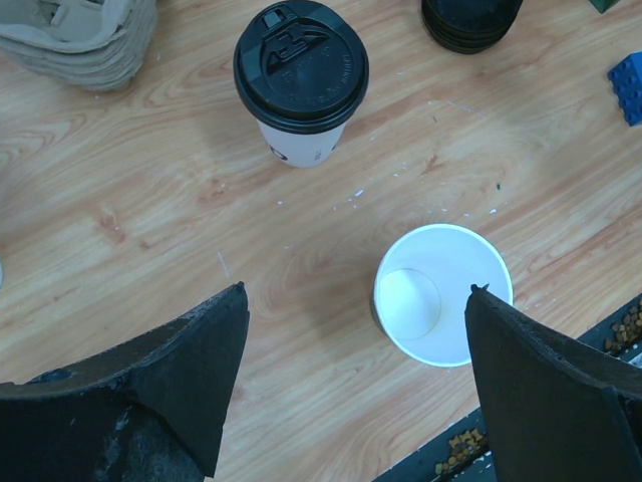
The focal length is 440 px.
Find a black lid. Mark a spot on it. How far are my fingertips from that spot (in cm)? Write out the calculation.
Where the fingertips would meet: at (356, 296), depth ≈ 14.9 cm
Black lid: at (301, 57), depth ≈ 28.0 cm
Forward = object depth − fingertip depth = 28.0 − 14.9 = 13.1 cm
Right of the fingertips ≈ -3.7 cm
Down from the fingertips ≈ -13.9 cm
Straight-line distance = √(forward² + right² + down²) = √(13.1² + (-3.7)² + (-13.9)²) = 19.5 cm
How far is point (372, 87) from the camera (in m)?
0.411
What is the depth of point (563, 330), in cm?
38.9
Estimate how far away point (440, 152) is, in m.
0.408
